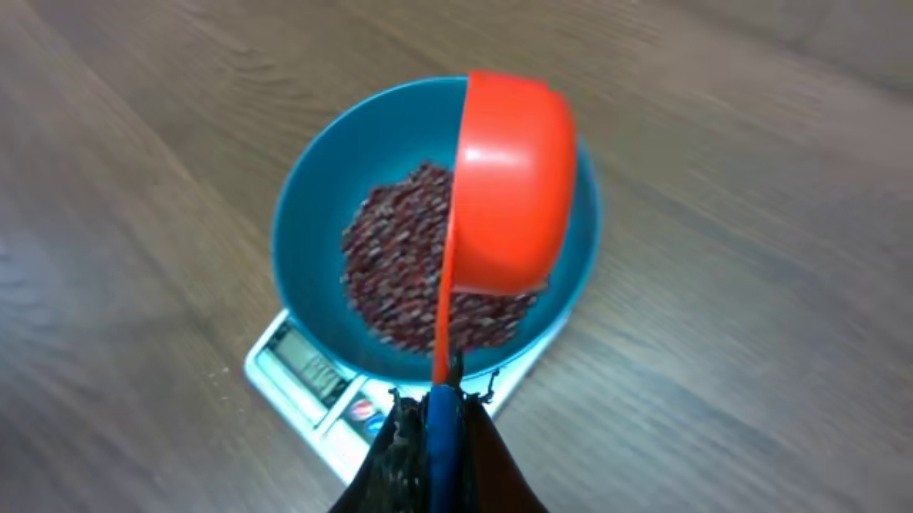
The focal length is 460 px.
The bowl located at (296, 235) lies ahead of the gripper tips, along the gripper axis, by 17 cm.
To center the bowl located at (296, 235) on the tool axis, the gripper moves 9 cm left and 3 cm down.
